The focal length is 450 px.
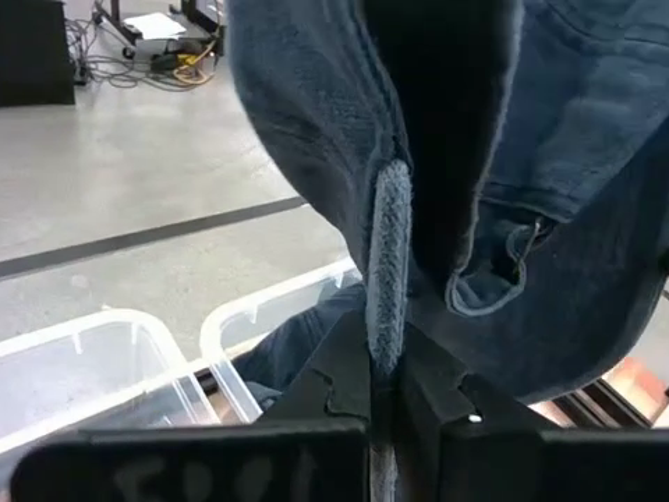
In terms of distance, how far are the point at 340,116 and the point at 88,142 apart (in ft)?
8.382

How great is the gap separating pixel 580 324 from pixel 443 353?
118mm

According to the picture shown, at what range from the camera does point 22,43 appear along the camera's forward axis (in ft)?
7.062

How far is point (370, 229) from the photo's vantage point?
8.6cm

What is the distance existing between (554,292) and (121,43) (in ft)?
12.467

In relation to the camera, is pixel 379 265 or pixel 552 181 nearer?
pixel 379 265

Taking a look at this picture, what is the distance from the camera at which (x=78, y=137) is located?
2.284 metres

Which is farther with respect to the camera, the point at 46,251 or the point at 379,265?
the point at 46,251

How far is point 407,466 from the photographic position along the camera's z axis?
79 mm

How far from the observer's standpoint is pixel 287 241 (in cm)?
207.7

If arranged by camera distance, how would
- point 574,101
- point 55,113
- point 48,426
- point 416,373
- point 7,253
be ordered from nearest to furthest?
point 416,373
point 574,101
point 48,426
point 7,253
point 55,113

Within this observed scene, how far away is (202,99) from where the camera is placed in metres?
2.986

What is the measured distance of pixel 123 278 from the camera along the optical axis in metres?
1.655

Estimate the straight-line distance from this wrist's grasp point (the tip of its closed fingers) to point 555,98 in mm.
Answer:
92

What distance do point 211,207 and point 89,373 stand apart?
1.887 m

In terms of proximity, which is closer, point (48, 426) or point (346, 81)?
point (346, 81)

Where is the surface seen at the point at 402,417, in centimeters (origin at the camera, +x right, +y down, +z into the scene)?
(1.2, 3.0, 8.1)

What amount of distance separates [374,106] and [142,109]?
295.7 cm

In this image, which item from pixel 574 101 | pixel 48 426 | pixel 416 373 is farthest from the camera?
pixel 48 426

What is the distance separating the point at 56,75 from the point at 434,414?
113.00 inches

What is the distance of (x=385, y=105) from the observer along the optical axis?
8.1cm

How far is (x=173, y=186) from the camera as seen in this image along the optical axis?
7.150 feet

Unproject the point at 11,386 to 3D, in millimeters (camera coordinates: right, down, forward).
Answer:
(-203, 86, 282)

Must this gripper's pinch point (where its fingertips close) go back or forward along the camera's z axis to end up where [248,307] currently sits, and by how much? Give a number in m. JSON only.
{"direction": "forward", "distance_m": 0.233}

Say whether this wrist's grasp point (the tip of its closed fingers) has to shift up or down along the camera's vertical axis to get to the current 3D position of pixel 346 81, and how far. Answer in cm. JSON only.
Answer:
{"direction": "up", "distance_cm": 5.2}

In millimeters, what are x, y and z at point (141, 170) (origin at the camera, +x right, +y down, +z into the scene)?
(-943, -392, 2210)

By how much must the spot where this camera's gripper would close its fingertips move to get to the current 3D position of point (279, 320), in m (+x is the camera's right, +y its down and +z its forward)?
(-0.057, 0.038, 0.268)
